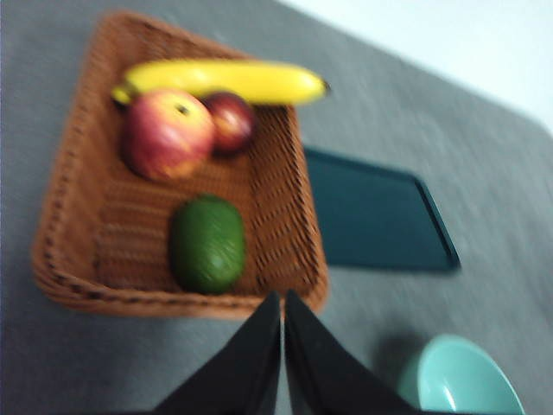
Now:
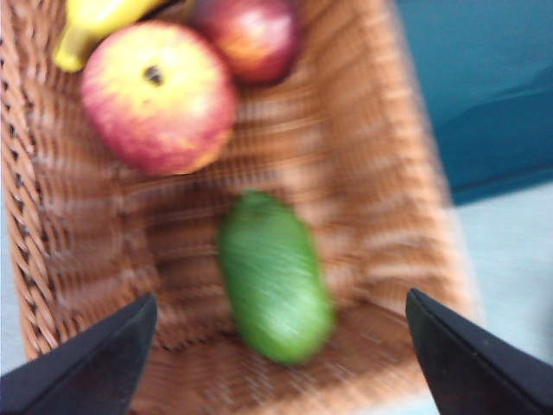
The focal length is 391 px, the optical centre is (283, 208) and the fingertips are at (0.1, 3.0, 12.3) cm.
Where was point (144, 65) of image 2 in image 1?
[178, 103]
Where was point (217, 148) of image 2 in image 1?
[195, 164]
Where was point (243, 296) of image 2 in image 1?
[189, 247]
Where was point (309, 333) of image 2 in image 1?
[230, 272]
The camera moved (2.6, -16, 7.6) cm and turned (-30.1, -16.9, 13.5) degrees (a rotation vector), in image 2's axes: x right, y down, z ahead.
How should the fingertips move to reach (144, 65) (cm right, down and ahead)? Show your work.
In image 1: (178, 103)
Lens distortion: small
With the camera's turn undone = (178, 103) rotated by (30.1, 16.9, -13.5) degrees = (227, -142)
Parallax in y = -142 - 65 = -207 px
Pixels from centre = -142 - 208 = -350 px
Depth = (focal length * move down - pixels from centre * move ahead) / parallax = (391 * (-16) - (-350) * 7.6) / (-207) = (-6256 - (-2660)) / (-207) = -3596 / (-207) = 17.4 cm
Right of the camera = (x - centre x) * depth / focal length = (144 - 283) * 17.4 / 391 = -6.2 cm
Down from the camera = (y - centre y) * depth / focal length = (65 - 208) * 17.4 / 391 = -6.4 cm
From the fingertips = (right, down, depth) - fingertips = (-6.2, -6.4, 17.4) - (0.1, 3.0, 12.3) = (-6.3, -9.4, 5.1) cm
Between the fingers? no
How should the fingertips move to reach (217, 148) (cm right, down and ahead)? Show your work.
In image 1: (195, 164)
Lens distortion: small
With the camera's turn undone = (195, 164) rotated by (30.1, 16.9, -13.5) degrees = (270, -61)
Parallax in y = -61 - 148 = -209 px
Pixels from centre = -61 - 208 = -269 px
Depth = (focal length * move down - pixels from centre * move ahead) / parallax = (391 * (-16) - (-269) * 7.6) / (-209) = (-6256 - (-2044.4)) / (-209) = -4211.6 / (-209) = 20.2 cm
Right of the camera = (x - centre x) * depth / focal length = (217 - 283) * 20.2 / 391 = -3.4 cm
Down from the camera = (y - centre y) * depth / focal length = (148 - 208) * 20.2 / 391 = -3.1 cm
From the fingertips = (right, down, depth) - fingertips = (-3.4, -3.1, 20.2) - (0.1, 3.0, 12.3) = (-3.5, -6.1, 7.9) cm
Between the fingers? no
